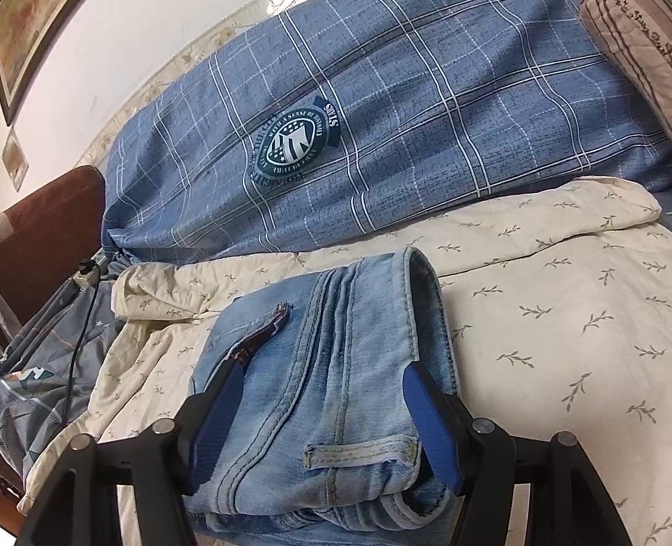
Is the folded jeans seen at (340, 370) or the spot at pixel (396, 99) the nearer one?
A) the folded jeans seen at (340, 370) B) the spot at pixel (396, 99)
A
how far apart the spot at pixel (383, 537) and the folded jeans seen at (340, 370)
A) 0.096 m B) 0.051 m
A
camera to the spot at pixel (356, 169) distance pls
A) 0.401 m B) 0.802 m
A
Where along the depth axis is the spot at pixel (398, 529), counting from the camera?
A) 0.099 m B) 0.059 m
A
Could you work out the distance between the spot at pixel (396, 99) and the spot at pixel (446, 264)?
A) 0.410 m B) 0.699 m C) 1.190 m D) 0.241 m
D
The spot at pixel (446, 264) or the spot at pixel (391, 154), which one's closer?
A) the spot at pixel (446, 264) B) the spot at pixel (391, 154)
A
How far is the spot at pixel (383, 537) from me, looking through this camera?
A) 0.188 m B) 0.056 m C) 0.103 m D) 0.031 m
C
